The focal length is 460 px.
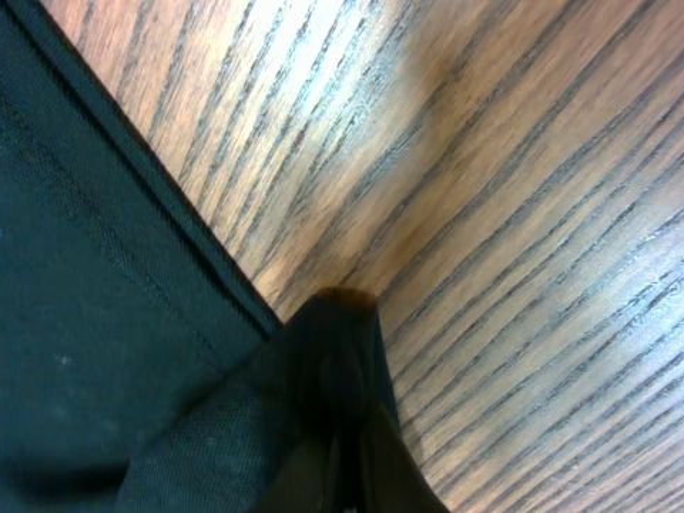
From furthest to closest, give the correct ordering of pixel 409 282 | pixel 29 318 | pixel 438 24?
1. pixel 29 318
2. pixel 409 282
3. pixel 438 24

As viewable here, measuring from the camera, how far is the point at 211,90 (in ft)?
0.322

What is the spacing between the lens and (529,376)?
0.109 meters

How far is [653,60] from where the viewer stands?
80 mm

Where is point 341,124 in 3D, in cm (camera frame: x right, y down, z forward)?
(0.0, -2.7, 9.5)

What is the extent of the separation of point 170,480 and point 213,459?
0.066 ft

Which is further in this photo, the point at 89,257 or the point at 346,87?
the point at 89,257

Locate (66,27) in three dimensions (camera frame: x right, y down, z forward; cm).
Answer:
(-6.0, -4.9, 9.9)

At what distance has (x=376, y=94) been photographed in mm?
91

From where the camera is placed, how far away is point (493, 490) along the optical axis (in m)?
0.124

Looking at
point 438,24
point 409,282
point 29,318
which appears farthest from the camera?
point 29,318

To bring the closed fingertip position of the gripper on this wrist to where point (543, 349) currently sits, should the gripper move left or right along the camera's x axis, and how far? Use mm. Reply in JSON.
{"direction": "right", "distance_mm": 45}

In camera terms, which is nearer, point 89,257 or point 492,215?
point 492,215

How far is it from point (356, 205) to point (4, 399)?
13.2 cm

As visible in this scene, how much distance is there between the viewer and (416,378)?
0.115 m

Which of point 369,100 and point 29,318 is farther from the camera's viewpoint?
point 29,318

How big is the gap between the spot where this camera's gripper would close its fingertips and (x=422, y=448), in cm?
3.9

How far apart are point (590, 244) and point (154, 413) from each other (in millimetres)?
125

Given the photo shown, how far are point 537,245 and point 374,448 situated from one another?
55 millimetres

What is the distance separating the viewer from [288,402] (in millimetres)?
121

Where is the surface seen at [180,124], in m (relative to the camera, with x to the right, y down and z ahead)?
(-0.036, -0.029, 0.102)

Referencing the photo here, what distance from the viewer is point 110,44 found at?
0.324 feet

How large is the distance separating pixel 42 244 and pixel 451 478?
12.6 cm

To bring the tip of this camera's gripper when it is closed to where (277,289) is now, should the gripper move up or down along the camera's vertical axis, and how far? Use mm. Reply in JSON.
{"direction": "up", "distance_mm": 26}

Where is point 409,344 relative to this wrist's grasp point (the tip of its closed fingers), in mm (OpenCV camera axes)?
(15, -13, 17)

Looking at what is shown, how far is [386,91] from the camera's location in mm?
91

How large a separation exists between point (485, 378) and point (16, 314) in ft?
0.428
